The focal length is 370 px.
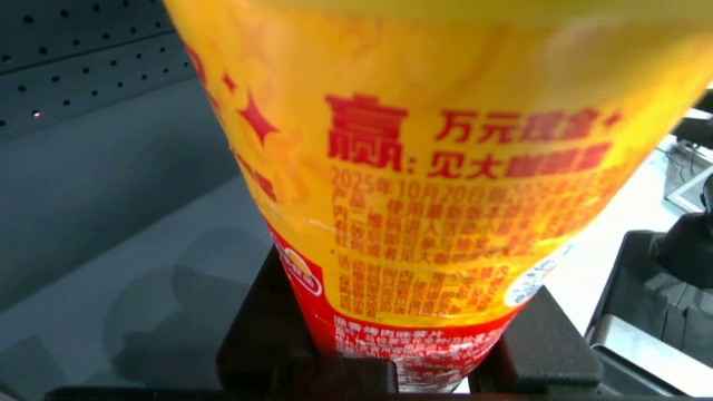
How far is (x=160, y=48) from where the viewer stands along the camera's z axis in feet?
1.225

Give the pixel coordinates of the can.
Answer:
[447,167]

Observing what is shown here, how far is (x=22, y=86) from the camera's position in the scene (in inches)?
11.84

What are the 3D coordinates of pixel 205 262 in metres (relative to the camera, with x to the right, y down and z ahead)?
(-0.116, 0.043, 0.280)

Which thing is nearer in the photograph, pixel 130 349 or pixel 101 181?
pixel 130 349

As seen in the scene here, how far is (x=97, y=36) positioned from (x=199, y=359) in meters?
0.291

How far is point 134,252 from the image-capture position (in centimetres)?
27.2

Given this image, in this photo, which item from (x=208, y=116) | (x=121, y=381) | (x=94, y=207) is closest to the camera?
(x=121, y=381)

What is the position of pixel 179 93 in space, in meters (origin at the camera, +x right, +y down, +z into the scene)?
(-0.192, -0.123, 0.394)

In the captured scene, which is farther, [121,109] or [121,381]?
[121,109]

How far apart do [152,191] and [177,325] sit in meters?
0.126

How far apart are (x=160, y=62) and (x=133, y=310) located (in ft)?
0.862

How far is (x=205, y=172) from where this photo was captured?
0.337 metres

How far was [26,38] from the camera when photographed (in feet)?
0.921

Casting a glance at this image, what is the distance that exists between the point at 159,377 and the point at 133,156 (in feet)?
0.657

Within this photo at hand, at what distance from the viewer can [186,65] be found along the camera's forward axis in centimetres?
40.5

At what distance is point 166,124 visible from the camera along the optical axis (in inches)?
14.27

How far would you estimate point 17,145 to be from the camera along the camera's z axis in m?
0.305
